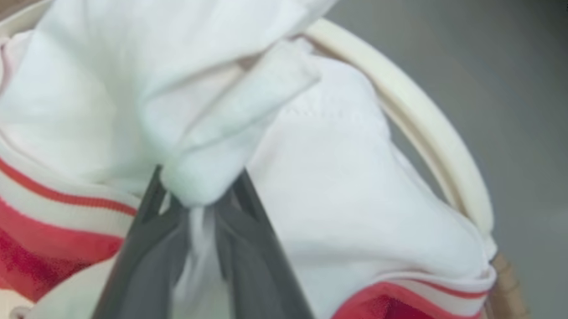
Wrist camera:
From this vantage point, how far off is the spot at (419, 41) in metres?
0.354 metres
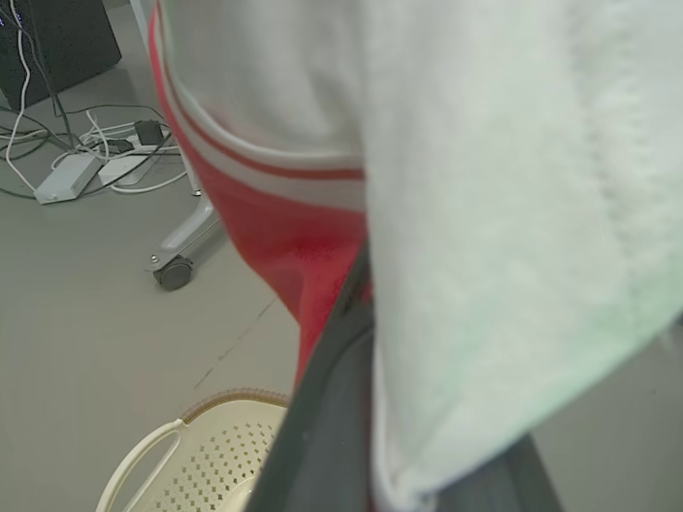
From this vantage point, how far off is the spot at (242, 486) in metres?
0.591 metres
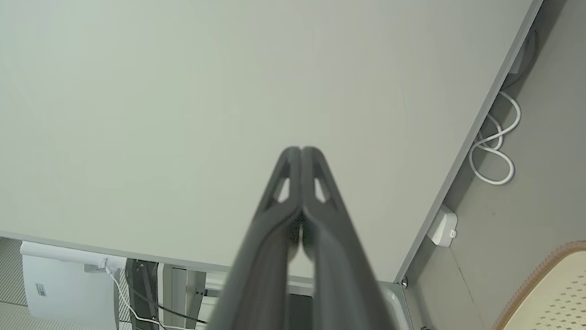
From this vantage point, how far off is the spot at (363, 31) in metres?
0.623 metres
